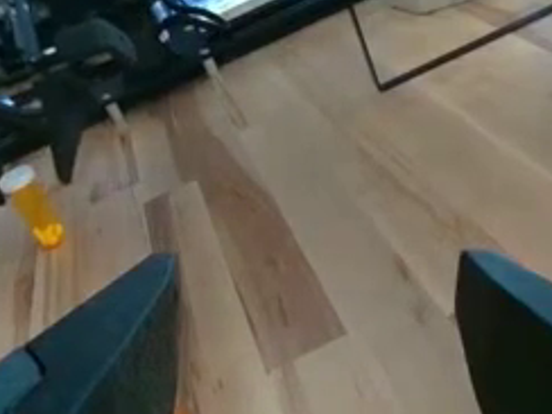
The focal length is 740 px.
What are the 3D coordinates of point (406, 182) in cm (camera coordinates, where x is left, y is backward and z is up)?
(-7.8, -44.2, 1.5)

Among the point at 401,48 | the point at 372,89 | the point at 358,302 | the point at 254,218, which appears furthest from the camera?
the point at 401,48

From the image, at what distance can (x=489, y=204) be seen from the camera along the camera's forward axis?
39.4cm

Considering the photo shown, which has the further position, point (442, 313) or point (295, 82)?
point (295, 82)

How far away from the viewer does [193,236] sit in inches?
18.98

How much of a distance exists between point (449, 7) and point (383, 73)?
0.117 m

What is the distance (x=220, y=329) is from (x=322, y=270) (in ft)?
0.207

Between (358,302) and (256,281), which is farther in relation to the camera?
(256,281)

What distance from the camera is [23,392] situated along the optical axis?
65 millimetres

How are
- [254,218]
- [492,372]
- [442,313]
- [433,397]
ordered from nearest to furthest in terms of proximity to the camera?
1. [492,372]
2. [433,397]
3. [442,313]
4. [254,218]

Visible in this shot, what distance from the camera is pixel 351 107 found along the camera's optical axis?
55.1cm

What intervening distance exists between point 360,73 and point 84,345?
541 millimetres

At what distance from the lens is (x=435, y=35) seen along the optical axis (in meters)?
0.603

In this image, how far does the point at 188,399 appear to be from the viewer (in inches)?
14.06

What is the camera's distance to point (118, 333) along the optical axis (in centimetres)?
7.7

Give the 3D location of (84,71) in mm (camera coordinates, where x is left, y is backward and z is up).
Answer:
(139, -524, 99)

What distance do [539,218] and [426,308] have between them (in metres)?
0.078

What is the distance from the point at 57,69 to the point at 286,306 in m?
0.247

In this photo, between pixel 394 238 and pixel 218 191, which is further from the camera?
pixel 218 191

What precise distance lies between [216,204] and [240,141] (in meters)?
0.084

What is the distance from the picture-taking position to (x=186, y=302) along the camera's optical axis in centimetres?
42.4

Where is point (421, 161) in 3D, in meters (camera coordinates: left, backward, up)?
(-0.090, -0.452, 0.028)

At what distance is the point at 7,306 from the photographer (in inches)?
19.60
